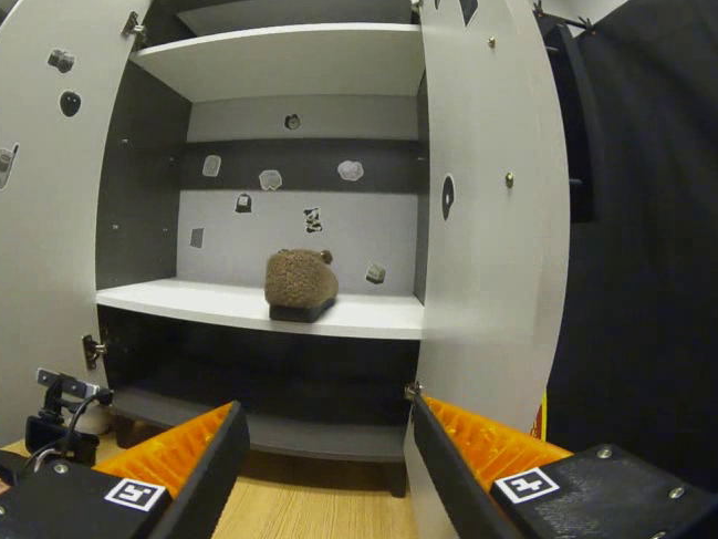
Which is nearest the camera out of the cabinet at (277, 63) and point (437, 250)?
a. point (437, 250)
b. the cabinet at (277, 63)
a.

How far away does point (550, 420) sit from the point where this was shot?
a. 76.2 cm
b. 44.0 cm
a.

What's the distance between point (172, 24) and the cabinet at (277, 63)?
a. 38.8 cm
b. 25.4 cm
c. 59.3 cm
b.

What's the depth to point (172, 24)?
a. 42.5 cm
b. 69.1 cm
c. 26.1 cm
a.

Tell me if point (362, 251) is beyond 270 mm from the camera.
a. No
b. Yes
b.

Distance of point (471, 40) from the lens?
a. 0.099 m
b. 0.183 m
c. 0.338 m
b.

